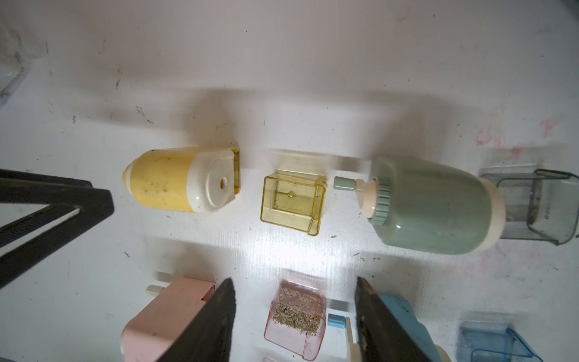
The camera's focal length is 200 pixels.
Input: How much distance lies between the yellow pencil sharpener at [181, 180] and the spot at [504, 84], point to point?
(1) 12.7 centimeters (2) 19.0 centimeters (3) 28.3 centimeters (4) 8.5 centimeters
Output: 3
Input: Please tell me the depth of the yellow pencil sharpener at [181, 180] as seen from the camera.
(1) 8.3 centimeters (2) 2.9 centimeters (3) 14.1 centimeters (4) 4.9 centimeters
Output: 3
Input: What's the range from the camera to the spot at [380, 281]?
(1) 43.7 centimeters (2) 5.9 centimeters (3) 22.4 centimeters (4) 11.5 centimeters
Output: 3
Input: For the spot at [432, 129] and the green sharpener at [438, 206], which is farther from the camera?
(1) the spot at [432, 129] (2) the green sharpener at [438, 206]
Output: 1
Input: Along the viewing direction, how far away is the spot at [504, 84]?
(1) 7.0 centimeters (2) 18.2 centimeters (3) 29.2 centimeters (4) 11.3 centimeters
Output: 2
